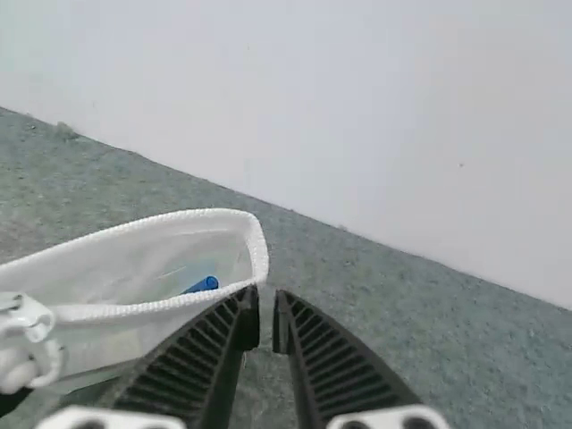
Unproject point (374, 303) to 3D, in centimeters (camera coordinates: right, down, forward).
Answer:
(7.8, 8.6, 39.5)

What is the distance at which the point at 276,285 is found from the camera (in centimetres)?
39.4

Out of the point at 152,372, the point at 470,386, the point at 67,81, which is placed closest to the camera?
the point at 152,372

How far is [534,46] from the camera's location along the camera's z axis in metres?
0.331

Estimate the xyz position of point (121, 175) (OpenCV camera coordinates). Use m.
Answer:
(-0.221, -0.051, 0.520)

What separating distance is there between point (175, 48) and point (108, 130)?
0.163 metres

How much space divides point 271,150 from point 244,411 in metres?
0.287

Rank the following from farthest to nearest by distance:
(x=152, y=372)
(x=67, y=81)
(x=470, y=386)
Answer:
(x=67, y=81)
(x=470, y=386)
(x=152, y=372)

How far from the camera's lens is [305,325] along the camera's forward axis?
0.111 m

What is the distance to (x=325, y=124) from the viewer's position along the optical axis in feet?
1.419

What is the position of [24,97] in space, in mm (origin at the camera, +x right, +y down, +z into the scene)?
(-375, -164, 561)

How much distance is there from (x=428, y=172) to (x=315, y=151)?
123mm

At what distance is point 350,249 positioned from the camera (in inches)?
17.86

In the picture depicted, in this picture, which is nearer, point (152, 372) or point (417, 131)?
point (152, 372)

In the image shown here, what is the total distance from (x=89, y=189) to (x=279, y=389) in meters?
0.334

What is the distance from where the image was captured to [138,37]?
0.469 meters

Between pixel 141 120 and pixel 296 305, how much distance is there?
1.555ft

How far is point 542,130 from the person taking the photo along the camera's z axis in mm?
360

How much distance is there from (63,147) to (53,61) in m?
0.111

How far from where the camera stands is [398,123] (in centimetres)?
40.3

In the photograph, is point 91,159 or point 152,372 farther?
point 91,159

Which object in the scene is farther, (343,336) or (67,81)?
(67,81)

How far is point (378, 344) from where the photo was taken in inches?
14.04
